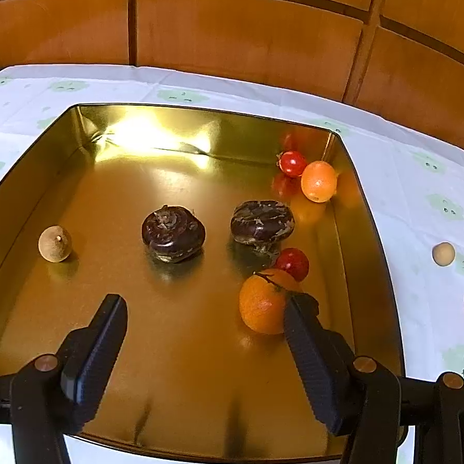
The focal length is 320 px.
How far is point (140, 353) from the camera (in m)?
0.19
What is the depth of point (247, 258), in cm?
24.4
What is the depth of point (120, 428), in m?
0.15
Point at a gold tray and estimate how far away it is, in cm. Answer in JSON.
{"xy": [199, 386], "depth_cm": 17.5}
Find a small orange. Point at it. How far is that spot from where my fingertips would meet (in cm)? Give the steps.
Where the fingertips would meet: at (203, 298), depth ≈ 13.1 cm
Small orange: at (317, 178), depth ≈ 27.4 cm
Ahead = object depth - fingertip depth = 27.4 - 13.1 = 14.3 cm
Right of the fingertips ≈ 10.2 cm
Down from the fingertips ≈ -6.8 cm
Distance = √(ahead² + right² + down²) = √(14.3² + 10.2² + (-6.8)²) = 18.8 cm
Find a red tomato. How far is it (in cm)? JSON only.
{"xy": [291, 260], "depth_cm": 21.3}
